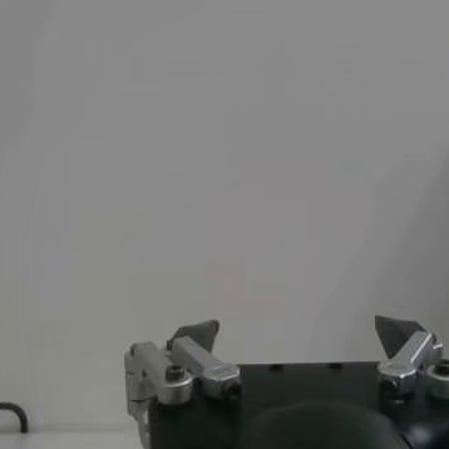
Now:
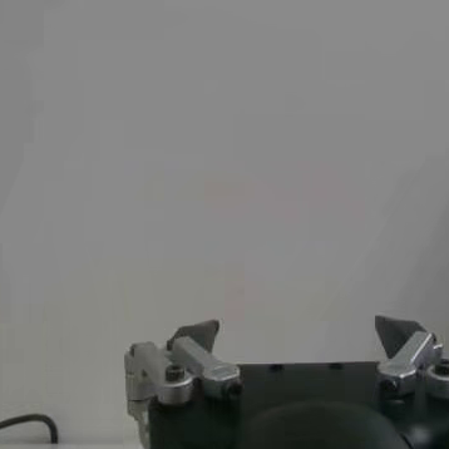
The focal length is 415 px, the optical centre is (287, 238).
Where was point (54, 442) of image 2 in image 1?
[24, 431]
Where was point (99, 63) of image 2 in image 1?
[71, 45]
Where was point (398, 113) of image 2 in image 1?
[376, 101]
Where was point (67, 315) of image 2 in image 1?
[37, 302]
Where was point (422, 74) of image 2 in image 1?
[400, 63]
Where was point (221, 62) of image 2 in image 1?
[197, 46]
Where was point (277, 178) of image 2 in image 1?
[254, 165]
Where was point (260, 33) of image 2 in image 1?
[237, 18]
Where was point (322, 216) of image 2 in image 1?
[300, 203]
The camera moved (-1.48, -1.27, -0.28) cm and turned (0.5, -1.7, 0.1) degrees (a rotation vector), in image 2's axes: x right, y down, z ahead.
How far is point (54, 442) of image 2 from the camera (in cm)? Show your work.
Same point in image 1: (24, 431)
Lens distortion: too large to triangulate
Depth ≈ 46.7 cm
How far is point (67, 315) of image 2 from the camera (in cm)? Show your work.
Same point in image 1: (37, 302)
Lens distortion: small
With the camera's turn undone = (37, 302) rotated by (-0.5, 1.7, -0.1) degrees = (53, 305)
Shift in x = 53 − 67 = -14 px
Pixels from centre = 53 − 287 = -234 px
Depth = (focal length × move right − pixels from centre × move ahead) / shift = (415 × (-1.48) − (-234) × (-0.28)) / (-14) = (-614.2 − 65.52) / (-14) = -679.72 / (-14) = 48.6 cm
